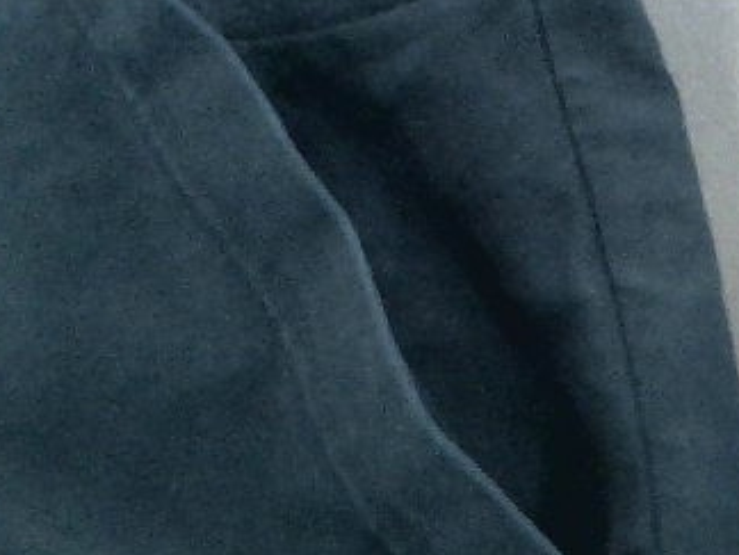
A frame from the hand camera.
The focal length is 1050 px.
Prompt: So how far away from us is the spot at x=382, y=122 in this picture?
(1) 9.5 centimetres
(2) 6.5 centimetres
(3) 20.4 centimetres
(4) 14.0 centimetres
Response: 3

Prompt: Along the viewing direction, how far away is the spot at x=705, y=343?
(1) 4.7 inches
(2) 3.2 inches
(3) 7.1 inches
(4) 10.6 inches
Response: 3

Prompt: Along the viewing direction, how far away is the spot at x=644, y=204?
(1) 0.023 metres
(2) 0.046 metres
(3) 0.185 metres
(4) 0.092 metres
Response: 3

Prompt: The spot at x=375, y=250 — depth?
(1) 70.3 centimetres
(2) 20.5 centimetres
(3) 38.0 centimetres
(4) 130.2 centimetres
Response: 2

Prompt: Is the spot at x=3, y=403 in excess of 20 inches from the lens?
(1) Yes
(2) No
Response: 2

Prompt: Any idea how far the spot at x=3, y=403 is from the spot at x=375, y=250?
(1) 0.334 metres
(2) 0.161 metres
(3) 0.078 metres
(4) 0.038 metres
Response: 3

